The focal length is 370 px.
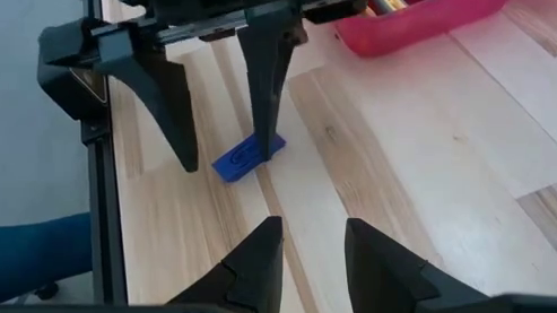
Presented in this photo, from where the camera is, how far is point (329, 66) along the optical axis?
0.957 feet

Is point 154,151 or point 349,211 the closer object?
point 349,211

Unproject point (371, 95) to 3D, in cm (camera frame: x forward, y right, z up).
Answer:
(26.7, 6.7, 4.4)

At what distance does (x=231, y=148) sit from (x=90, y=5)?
0.294m

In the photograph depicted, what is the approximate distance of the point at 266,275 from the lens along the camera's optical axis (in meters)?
0.071

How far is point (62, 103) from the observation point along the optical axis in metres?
0.278

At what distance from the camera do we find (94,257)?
0.237 meters

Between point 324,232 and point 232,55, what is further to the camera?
point 232,55

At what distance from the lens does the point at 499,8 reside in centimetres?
28.7

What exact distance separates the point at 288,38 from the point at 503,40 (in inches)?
6.87

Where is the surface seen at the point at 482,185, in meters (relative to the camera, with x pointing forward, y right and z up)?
(0.214, 0.120, -0.017)

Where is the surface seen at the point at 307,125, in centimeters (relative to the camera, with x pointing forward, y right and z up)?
(26.3, 2.1, 2.2)

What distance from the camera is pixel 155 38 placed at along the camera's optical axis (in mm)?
215

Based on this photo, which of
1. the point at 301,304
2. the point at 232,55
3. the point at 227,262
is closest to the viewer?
the point at 227,262

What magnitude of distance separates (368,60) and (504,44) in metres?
0.097

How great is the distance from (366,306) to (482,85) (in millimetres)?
227

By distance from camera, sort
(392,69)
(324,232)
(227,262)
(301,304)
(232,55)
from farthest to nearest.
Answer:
1. (232,55)
2. (392,69)
3. (324,232)
4. (301,304)
5. (227,262)

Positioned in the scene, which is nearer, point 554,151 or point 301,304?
point 301,304

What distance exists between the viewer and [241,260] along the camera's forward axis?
7.5 cm

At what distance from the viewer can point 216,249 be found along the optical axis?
0.223 metres

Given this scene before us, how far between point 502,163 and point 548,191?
28mm

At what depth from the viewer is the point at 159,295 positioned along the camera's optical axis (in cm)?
21.3

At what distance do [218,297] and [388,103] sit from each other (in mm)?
227
